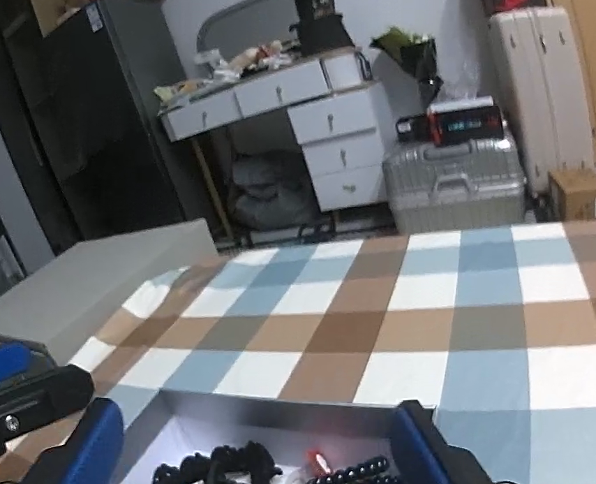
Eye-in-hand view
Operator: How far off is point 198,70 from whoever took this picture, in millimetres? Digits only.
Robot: 2208
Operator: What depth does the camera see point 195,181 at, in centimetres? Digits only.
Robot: 213.7
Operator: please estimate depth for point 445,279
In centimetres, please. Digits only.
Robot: 41.5
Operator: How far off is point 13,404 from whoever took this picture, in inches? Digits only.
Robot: 4.6
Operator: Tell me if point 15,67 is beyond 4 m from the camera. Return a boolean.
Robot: false
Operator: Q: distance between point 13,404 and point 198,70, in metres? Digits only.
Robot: 2.362
